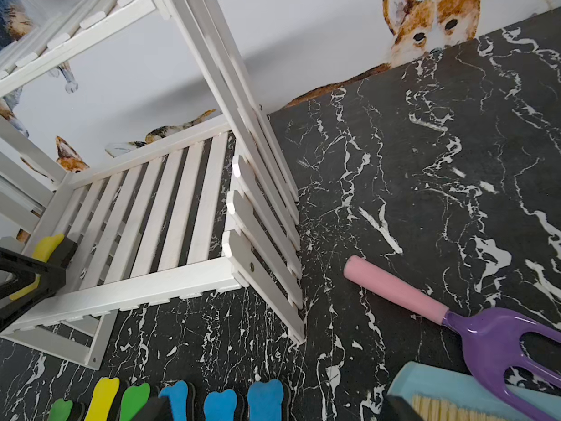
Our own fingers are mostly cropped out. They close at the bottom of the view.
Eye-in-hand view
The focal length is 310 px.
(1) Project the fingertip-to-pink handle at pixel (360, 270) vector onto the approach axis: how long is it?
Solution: 0.209 meters.
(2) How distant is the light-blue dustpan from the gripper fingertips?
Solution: 0.217 meters.
